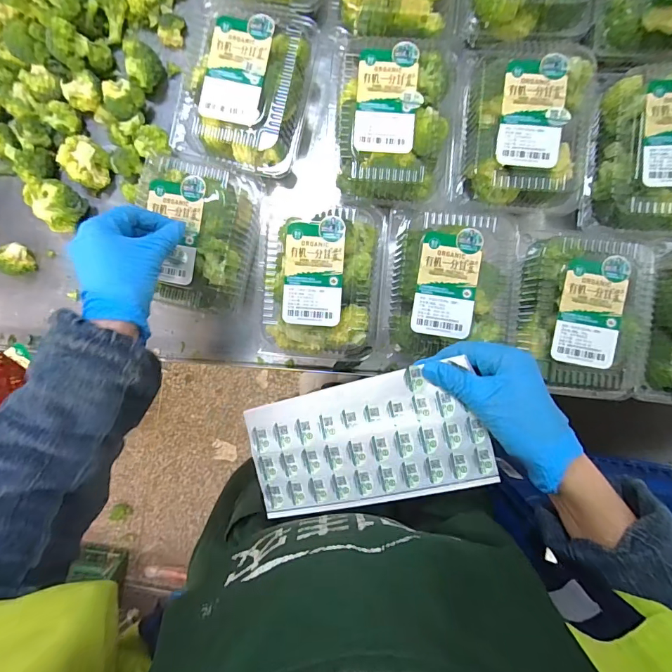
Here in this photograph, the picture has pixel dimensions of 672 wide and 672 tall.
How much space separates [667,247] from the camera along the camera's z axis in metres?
0.454

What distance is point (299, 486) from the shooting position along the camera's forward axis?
0.378 meters

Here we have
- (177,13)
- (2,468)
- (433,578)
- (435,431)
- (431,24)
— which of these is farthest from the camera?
(177,13)

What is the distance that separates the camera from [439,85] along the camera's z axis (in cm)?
43.5

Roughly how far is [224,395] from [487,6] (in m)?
1.285

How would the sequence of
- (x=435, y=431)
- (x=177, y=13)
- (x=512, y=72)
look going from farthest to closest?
(x=177, y=13), (x=512, y=72), (x=435, y=431)

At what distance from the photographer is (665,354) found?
0.449 metres

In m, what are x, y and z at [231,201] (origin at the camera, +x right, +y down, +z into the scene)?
(-0.113, -0.146, 0.452)

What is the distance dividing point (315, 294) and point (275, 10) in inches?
13.64

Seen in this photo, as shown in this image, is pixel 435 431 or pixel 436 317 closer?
pixel 435 431

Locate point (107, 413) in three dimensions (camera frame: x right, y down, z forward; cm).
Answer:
(-17.2, 5.8, 31.3)

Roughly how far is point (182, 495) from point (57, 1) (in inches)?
54.93

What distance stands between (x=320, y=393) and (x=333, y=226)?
0.174 meters

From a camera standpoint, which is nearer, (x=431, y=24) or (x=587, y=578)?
(x=587, y=578)

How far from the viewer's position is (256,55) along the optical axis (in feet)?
1.425

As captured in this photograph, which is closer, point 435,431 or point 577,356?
point 435,431

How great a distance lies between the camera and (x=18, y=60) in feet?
1.678

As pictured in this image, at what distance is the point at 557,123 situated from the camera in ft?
1.378

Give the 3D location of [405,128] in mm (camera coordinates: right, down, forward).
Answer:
(71, -212, 428)

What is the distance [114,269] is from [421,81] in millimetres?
363

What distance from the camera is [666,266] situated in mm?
449

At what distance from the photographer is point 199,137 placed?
0.487 metres

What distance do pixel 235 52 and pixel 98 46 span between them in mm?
215
